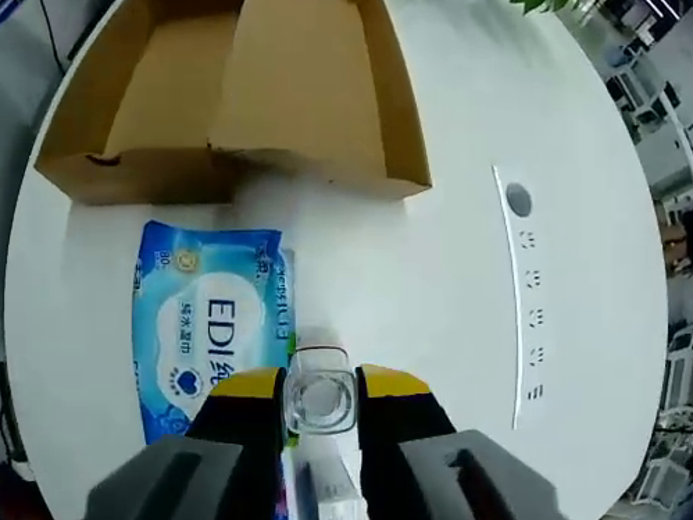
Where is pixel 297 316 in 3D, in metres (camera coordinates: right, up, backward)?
(-0.037, -0.043, -0.219)

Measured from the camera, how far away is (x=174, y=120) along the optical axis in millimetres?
224

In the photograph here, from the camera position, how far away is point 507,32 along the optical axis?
1.230ft

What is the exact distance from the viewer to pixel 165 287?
16.8cm

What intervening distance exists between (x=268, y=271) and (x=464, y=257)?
17.5 centimetres

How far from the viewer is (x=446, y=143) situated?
0.276 m

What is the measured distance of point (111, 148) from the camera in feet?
0.677

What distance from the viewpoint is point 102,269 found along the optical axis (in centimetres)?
19.1

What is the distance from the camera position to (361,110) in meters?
0.244

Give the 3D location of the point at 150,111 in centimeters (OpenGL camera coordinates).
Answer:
(-19.7, 14.9, -22.0)

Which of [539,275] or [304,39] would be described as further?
[539,275]

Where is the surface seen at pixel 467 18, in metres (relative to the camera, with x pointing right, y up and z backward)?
(0.230, 0.417, -0.353)

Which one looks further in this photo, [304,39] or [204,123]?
[204,123]

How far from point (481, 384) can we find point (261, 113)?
11.35 inches

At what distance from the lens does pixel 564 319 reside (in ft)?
0.886

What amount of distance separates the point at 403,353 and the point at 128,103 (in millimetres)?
372

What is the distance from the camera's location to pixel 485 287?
25.5 centimetres

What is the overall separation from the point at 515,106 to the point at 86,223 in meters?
0.532

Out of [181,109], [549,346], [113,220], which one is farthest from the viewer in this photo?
[549,346]

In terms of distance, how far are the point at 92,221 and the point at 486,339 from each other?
386 mm

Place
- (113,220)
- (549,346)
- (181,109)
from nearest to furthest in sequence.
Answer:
(113,220), (181,109), (549,346)

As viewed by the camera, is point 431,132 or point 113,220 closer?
point 113,220

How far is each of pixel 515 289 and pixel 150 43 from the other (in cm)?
51.8
